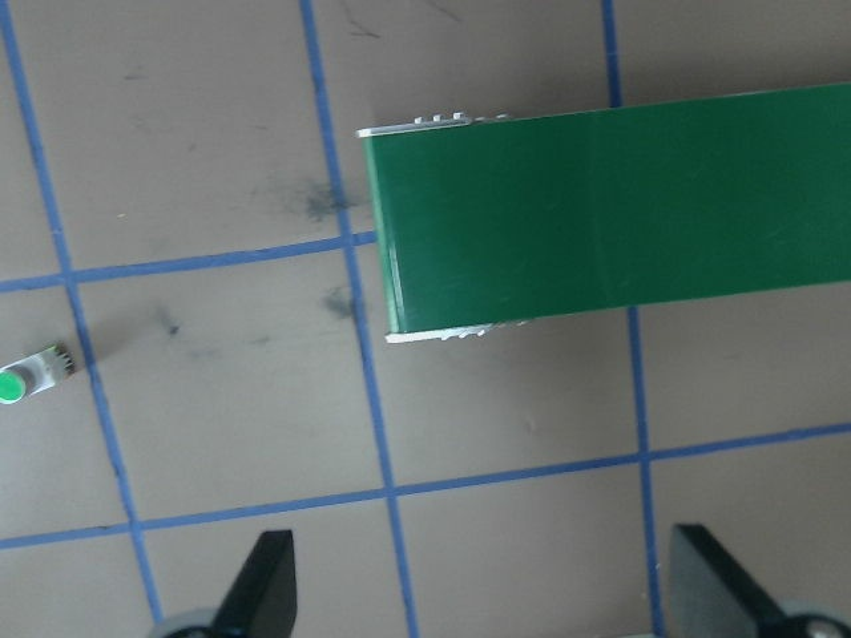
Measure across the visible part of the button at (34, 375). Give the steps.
Physical size: about 3.0 cm
Endpoints: (27, 358), (41, 391)
Size in the image = sqrt((41 - 27)^2 + (391 - 358)^2) = 36 px
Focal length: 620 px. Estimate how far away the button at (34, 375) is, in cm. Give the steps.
Distance = focal length * physical size / size in the image = 620 * 3.0 / 36 = 51.7 cm
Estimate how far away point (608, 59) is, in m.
0.51
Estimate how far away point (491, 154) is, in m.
0.45
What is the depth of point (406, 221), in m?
0.46
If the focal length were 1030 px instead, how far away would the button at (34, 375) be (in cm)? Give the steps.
Distance = focal length * physical size / size in the image = 1030 * 3.0 / 36 = 85.8 cm
